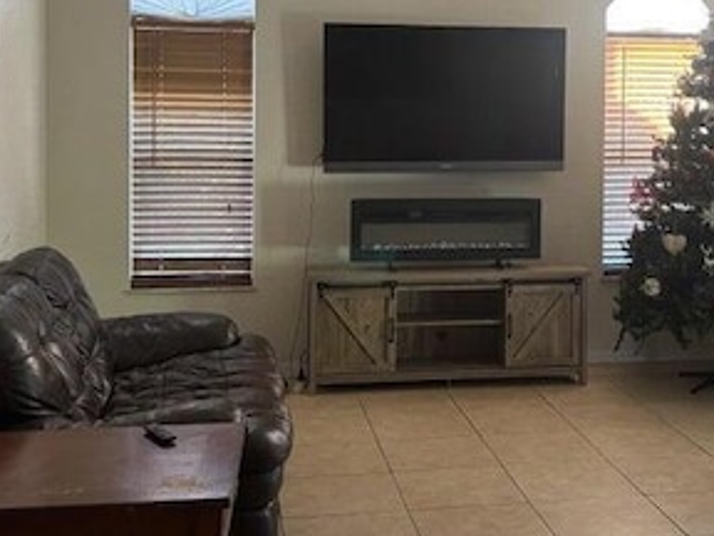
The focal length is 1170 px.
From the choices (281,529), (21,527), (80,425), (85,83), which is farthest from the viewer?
(85,83)

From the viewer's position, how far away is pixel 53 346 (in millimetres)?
3864

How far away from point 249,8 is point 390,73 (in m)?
0.83

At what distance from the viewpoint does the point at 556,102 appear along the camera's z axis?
636 cm

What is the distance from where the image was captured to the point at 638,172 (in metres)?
6.68

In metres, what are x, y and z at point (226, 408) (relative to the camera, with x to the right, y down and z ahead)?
(-0.41, 0.44, 3.90)

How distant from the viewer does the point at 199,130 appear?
21.0 ft

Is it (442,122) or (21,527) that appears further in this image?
(442,122)

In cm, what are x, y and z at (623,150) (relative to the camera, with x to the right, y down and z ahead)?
(155, -68, 666)

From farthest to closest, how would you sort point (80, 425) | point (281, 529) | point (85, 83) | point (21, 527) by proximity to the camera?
point (85, 83) → point (281, 529) → point (80, 425) → point (21, 527)

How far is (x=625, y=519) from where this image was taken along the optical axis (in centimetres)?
429

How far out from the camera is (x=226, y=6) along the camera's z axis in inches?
248

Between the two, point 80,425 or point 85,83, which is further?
point 85,83

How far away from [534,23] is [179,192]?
2150 millimetres

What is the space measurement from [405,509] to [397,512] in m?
0.04

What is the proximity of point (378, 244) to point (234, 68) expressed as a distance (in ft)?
4.00

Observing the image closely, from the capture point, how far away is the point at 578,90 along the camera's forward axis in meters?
6.51

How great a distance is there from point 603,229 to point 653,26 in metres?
1.23

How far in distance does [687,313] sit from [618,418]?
715 mm

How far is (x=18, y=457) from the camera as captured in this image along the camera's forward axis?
298cm

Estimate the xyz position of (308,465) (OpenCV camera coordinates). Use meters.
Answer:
(-0.19, 0.81, 5.04)

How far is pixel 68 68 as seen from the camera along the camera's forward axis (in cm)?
622
